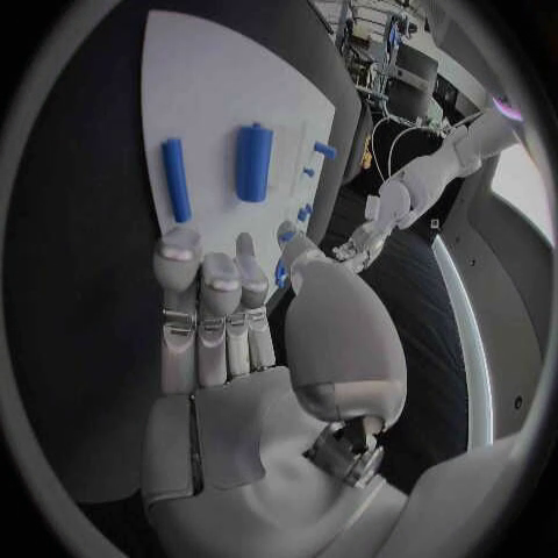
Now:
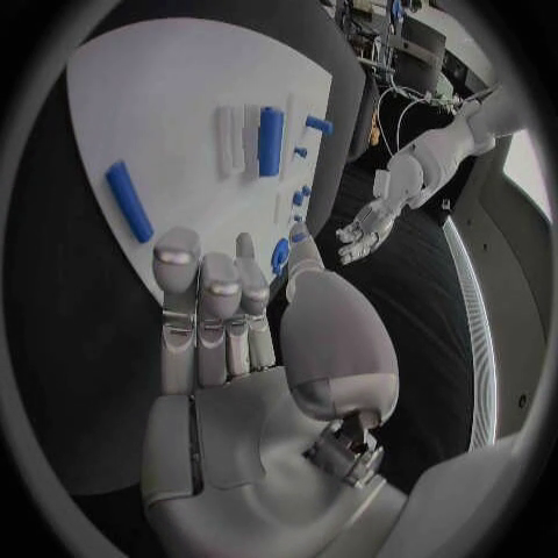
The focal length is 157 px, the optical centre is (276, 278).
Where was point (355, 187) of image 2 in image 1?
[348, 209]
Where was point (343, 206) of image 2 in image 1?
[337, 227]
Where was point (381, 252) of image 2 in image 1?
[373, 270]
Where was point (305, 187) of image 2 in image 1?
[308, 205]
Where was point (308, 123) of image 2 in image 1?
[316, 148]
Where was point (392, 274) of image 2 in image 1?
[384, 292]
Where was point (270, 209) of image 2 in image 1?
[279, 222]
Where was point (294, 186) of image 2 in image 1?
[300, 203]
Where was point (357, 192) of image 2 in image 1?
[350, 214]
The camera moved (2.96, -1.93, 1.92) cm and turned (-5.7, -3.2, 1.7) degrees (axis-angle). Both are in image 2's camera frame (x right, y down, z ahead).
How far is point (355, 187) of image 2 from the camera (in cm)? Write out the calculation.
Match in image 1: (348, 209)
Lens distortion: too large to triangulate
Depth ≈ 178.7 cm
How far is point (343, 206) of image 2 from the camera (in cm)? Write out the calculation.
Match in image 1: (337, 227)
Lens distortion: too large to triangulate
Depth ≈ 147.1 cm
